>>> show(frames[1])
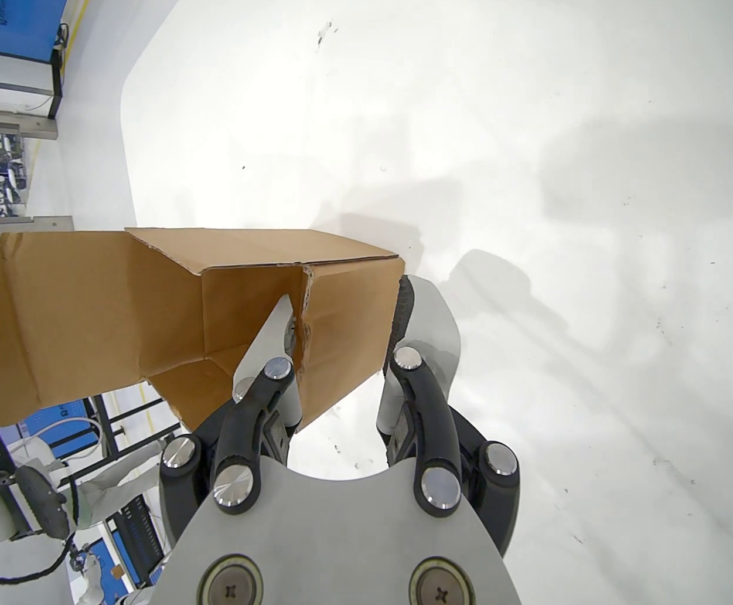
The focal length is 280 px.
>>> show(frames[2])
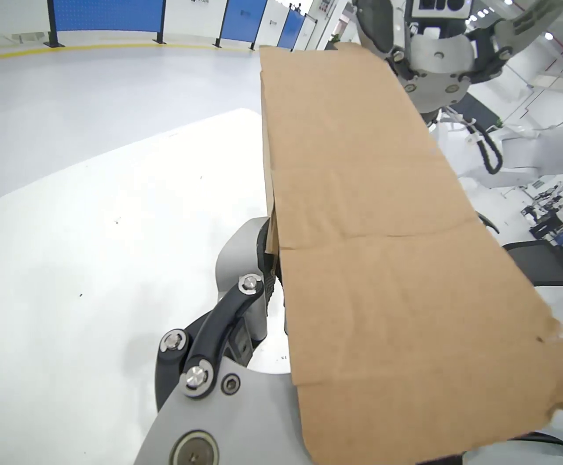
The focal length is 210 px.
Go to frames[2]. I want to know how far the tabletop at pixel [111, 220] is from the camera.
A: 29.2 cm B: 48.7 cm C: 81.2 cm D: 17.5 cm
A
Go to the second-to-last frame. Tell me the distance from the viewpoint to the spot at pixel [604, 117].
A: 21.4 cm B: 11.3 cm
B
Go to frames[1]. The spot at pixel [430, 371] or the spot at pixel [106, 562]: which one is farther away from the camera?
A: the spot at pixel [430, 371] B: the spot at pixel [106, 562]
B
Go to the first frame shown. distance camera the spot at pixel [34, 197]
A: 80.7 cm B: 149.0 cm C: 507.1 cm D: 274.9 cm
D
